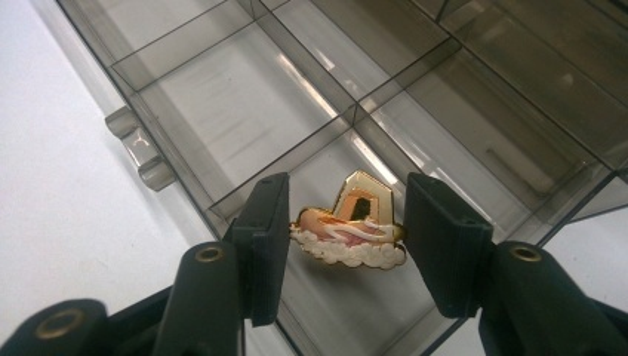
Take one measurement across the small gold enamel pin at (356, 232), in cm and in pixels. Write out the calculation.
Real size: about 2.4 cm
Endpoints: (319, 259), (392, 207)
Size in pixels = sqrt((392 - 319)^2 + (259 - 207)^2) = 90 px
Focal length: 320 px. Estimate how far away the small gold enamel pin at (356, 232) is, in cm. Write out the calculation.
Depth = focal length * real size / size in pixels = 320 * 2.4 / 90 = 8.5 cm
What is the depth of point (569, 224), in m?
0.12
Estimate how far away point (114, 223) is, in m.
0.12
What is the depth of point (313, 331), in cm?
11.1
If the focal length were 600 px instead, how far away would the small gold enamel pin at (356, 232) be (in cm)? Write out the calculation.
Depth = focal length * real size / size in pixels = 600 * 2.4 / 90 = 16.0 cm
